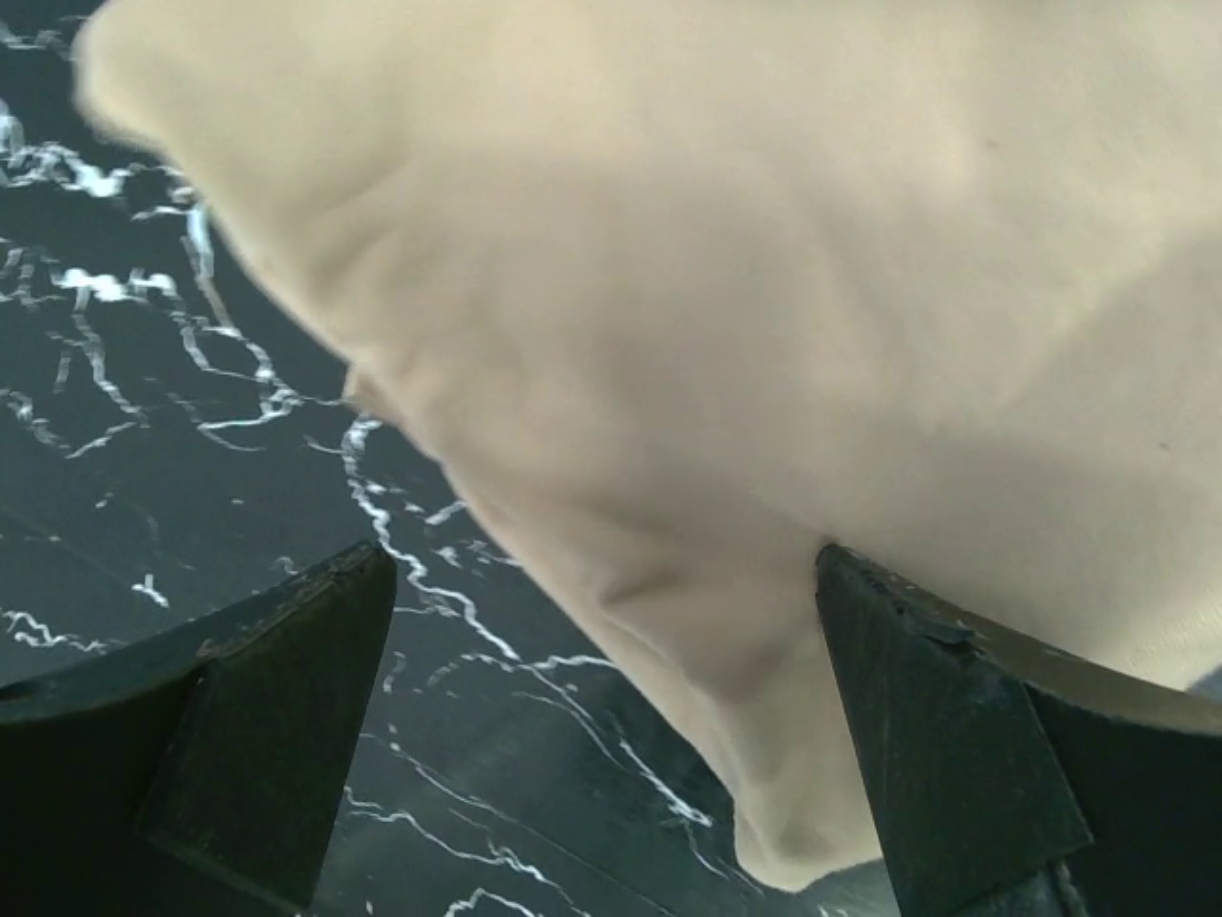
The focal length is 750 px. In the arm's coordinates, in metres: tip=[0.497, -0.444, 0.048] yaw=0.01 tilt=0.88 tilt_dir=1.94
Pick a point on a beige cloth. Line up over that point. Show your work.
Beige cloth: pixel (722, 287)
Going straight down, the gripper lands at: (607, 560)
Error right in the picture ≈ 0.024 m
Error up in the picture ≈ 0.052 m
Picture right, in the arm's axes = (cos(yaw), sin(yaw)) = (cos(0.01), sin(0.01)) = (1.000, 0.010)
Picture up, in the arm's axes = (-sin(yaw), cos(yaw)) = (-0.010, 1.000)
Move = error right * picture right + error up * picture up = 0.024 * (1.000, 0.010) + 0.052 * (-0.010, 1.000) = (0.023, 0.052) m
Target = tip + move = (0.497, -0.444) + (0.023, 0.052) = (0.520, -0.392) m
Distance to move = sqrt(0.023^2 + 0.052^2) = 0.057 m
Lined up before the move (within 0.02 m)? 0.057 >= 0.02, so no
